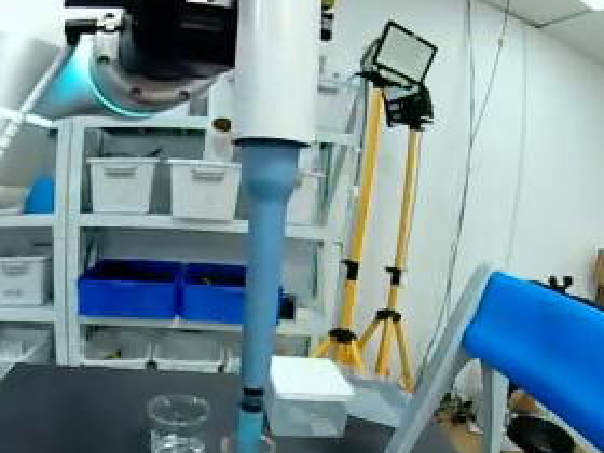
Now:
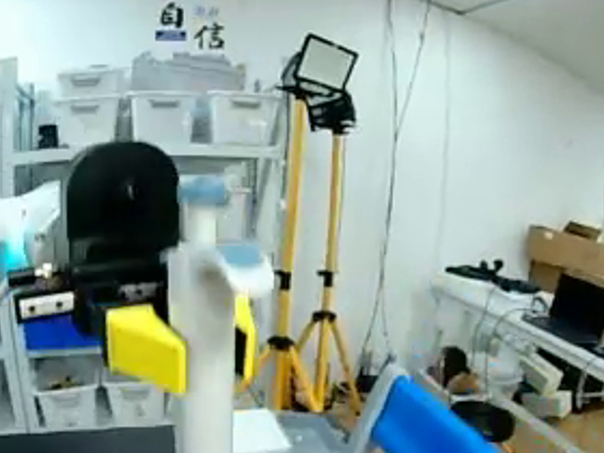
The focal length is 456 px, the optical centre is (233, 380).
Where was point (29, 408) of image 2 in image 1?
hidden
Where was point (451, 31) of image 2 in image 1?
[529, 44]
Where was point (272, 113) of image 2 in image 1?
[350, 100]
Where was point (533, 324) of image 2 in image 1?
hidden
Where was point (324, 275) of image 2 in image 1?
[392, 272]
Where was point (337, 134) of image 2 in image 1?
[413, 130]
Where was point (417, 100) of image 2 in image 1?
[494, 108]
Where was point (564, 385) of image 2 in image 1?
out of view
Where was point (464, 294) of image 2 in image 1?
hidden
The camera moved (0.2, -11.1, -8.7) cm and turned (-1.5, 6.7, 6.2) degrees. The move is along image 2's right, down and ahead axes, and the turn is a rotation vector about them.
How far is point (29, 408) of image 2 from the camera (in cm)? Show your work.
Match in image 1: hidden, so can't triangulate
Depth by eye ~ 195.4 cm
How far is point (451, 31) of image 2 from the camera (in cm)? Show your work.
Match in image 1: (529, 44)
Lens distortion: too large to triangulate
Depth by eye ~ 206.1 cm
